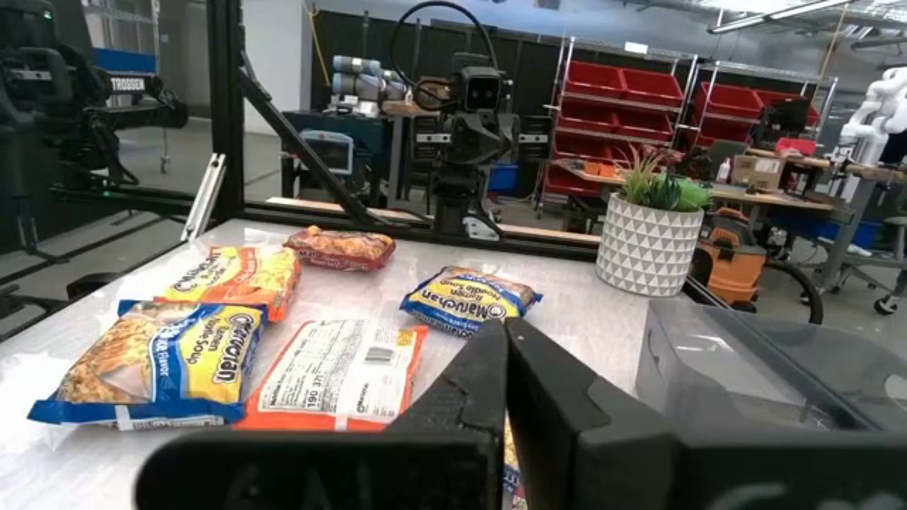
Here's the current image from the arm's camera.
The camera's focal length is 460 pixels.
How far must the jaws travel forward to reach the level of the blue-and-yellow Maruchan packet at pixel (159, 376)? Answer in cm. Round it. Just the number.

16

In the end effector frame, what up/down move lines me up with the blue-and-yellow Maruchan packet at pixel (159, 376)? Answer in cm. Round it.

down by 13

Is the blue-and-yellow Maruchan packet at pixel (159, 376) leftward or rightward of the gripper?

left

